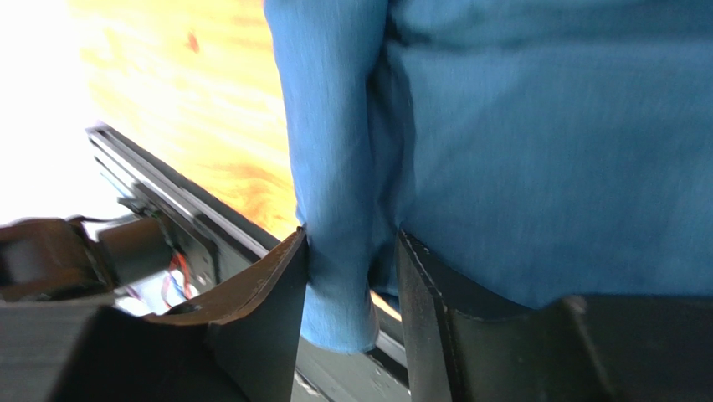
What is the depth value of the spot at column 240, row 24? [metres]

Estimated at 0.198 metres.

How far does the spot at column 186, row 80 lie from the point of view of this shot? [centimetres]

Maybe 26.5 centimetres.

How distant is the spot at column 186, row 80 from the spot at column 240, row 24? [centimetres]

Around 9.2 centimetres, point to point.

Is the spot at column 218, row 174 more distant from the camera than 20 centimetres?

Yep

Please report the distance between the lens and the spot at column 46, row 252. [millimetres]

Estimated at 289 millimetres.

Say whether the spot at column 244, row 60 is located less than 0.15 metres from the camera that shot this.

Nope

